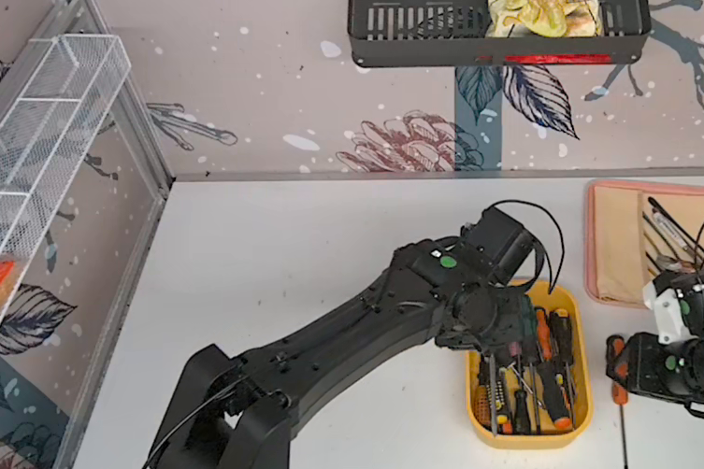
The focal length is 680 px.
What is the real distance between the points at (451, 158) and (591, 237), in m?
0.306
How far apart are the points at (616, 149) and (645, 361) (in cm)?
58.3
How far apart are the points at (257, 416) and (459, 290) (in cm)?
21.6
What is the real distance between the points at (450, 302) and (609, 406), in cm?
44.4
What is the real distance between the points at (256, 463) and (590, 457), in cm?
52.9
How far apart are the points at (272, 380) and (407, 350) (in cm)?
14.1
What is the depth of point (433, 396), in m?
0.958
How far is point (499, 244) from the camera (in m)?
0.677
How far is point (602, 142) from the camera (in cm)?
123.3
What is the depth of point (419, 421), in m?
0.926
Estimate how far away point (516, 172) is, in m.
1.275
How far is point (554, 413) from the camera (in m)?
0.891
